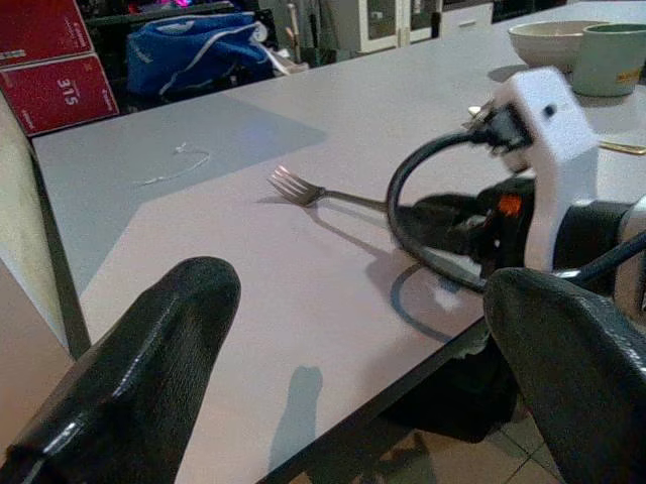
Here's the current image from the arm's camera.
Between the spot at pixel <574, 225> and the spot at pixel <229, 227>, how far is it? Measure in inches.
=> roughly 10.1 inches
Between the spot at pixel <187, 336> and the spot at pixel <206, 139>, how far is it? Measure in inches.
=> roughly 20.4 inches
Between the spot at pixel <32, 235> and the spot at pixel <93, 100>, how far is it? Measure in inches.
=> roughly 18.1 inches
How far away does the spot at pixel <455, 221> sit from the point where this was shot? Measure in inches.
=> roughly 9.5 inches
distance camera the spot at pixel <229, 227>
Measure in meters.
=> roughly 0.354 meters
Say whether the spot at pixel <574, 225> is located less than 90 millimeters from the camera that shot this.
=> no
